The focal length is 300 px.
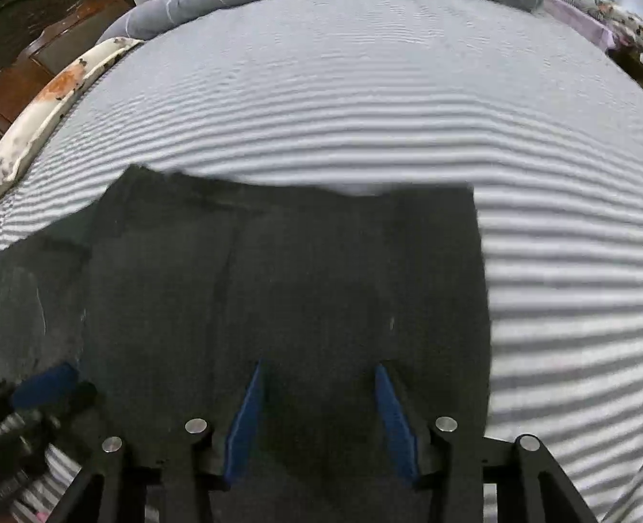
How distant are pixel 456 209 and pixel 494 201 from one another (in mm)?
32

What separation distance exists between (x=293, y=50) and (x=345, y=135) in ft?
0.679

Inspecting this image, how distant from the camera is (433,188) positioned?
0.158 meters

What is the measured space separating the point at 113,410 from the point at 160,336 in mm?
58

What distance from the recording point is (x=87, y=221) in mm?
204

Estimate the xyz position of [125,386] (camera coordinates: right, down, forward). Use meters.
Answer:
(-0.113, 0.068, 0.130)

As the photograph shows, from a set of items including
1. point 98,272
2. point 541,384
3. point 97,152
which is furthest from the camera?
point 97,152

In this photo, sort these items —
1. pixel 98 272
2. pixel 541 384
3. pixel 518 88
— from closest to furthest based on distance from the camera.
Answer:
pixel 541 384 → pixel 98 272 → pixel 518 88

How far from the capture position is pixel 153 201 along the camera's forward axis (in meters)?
0.191

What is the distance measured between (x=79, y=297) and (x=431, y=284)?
0.782 feet

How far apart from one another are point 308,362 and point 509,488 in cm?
9.7

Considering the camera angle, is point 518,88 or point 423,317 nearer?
point 423,317

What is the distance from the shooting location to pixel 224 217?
17.3 cm

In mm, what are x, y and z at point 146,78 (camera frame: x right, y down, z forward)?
(-309, -340, 382)

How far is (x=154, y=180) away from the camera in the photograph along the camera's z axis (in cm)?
20.0

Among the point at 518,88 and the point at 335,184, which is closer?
the point at 335,184

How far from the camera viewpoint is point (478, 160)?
17.2cm

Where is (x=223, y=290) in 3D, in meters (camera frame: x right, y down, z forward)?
(-0.052, 0.015, 0.149)

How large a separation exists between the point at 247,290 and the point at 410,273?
8.2 centimetres

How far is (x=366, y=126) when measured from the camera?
0.200 m

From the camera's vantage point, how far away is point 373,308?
0.437 feet

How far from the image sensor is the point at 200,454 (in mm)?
60

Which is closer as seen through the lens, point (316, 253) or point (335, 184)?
point (316, 253)
